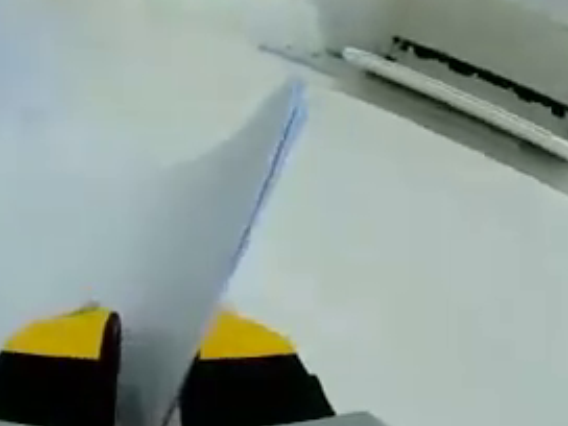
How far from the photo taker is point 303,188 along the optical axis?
22.7cm

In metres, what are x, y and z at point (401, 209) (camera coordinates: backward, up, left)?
(-0.232, -0.001, -0.064)

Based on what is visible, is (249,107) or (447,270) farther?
(249,107)

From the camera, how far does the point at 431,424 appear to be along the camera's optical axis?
0.417 ft

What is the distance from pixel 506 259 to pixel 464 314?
0.195ft

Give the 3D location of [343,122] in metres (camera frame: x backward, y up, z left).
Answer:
(-0.318, 0.064, -0.045)

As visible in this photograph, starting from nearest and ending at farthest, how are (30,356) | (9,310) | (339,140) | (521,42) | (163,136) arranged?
(30,356), (9,310), (163,136), (339,140), (521,42)

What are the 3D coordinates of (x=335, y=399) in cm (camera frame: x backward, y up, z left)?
(-12.9, -5.8, -1.9)

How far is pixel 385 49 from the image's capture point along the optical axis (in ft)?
1.529

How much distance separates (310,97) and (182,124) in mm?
130

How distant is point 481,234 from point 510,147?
0.175m

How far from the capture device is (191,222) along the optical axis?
6.97 inches

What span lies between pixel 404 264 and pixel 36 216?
159 millimetres

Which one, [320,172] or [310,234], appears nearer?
[310,234]

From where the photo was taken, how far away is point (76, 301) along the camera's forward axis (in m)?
0.131

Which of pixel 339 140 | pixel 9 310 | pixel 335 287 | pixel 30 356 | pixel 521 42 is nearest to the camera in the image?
pixel 30 356

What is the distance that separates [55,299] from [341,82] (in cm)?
34.0

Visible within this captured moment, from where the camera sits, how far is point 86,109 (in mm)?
244

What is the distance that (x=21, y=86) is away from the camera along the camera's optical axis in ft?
0.820

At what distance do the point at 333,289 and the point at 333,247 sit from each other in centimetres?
2.7

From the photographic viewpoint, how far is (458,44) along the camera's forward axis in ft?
1.402

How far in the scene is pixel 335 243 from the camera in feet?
0.641

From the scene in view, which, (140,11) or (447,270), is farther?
(140,11)
